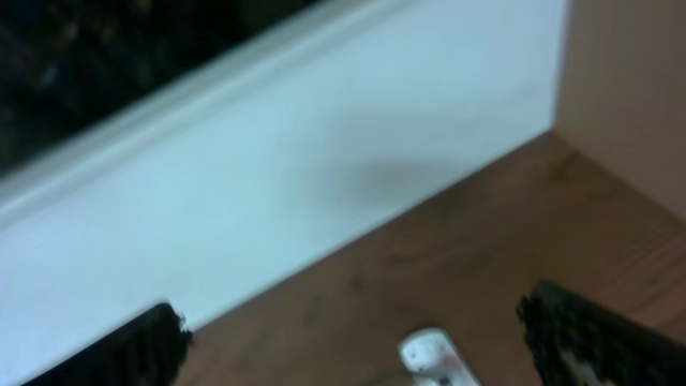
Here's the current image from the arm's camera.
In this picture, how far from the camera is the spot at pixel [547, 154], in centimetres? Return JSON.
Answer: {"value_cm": 63.3}
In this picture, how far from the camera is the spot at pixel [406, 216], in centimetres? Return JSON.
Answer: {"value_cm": 64.2}
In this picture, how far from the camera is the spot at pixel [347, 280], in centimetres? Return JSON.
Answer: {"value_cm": 59.9}
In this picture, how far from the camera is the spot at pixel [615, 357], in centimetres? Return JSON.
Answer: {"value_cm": 6.3}
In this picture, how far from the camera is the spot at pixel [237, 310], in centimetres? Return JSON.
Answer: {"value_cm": 62.7}
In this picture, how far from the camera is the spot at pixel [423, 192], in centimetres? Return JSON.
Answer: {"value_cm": 64.8}
